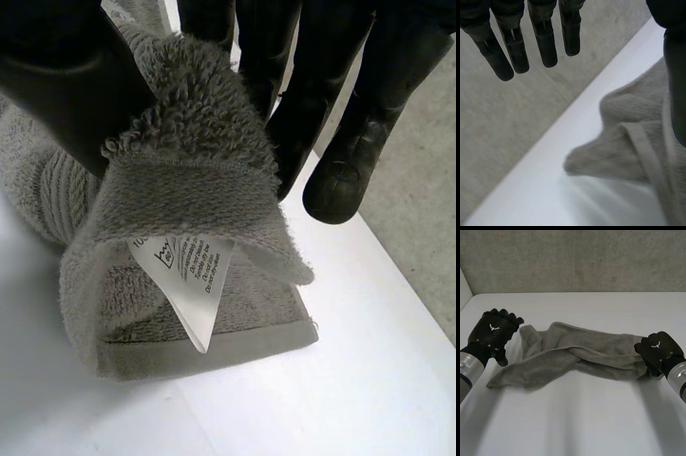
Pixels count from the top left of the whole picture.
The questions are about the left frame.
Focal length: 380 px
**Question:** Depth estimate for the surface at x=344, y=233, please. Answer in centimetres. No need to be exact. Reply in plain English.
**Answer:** The distance between the lens and the surface at x=344, y=233 is 58 cm.

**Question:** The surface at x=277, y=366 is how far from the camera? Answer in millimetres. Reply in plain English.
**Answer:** The depth of the surface at x=277, y=366 is 297 mm.

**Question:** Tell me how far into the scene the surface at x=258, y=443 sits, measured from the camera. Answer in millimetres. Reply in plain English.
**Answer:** The surface at x=258, y=443 has a depth from the camera of 245 mm.

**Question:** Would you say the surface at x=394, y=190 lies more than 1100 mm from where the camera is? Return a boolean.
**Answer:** False

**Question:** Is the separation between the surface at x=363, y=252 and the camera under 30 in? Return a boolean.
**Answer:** True

